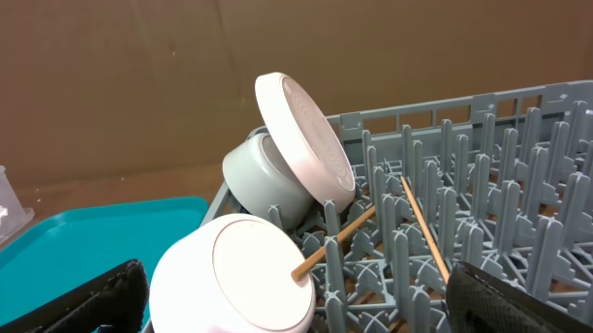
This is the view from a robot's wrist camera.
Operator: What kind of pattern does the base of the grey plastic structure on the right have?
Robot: The base has an openwork lattice pattern with many gaps.
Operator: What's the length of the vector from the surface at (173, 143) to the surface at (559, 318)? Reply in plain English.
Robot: roughly 66.6 cm
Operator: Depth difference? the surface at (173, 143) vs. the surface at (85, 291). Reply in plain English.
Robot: The surface at (173, 143) is farther by 57.8 cm.
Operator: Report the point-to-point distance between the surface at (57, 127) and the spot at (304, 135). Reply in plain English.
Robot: I'd say 61.6 cm.
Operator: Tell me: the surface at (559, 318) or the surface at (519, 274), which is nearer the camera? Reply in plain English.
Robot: Closer: the surface at (559, 318)
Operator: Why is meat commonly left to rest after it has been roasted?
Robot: Resting helps the meat retain its juices when it is carved.
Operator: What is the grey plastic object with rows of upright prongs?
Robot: It is a dish rack.
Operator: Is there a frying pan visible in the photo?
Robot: No, there is no frying pan visible in the photo.
